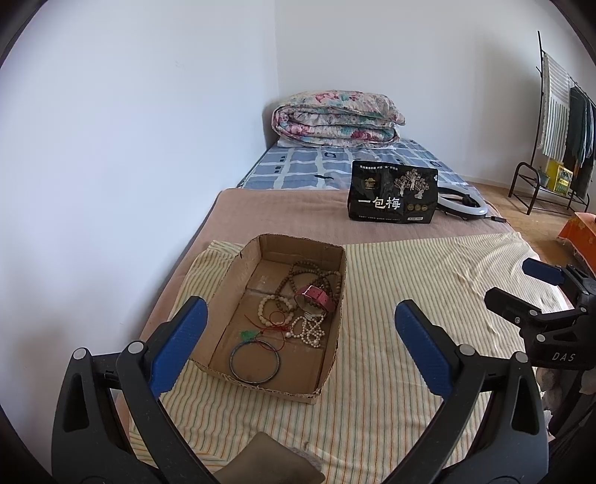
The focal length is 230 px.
Which sits further from the lens, the surface at column 343, row 145 or the surface at column 411, row 193? -> surface at column 343, row 145
Which sits further from the lens, the surface at column 176, row 327 or the surface at column 360, row 382? -> surface at column 360, row 382
Which sits further from the lens, the surface at column 222, row 117 or the surface at column 293, row 250? -> surface at column 222, row 117
Depth of the surface at column 216, row 55 from the viewer, in inches? Digits only. -> 20.6
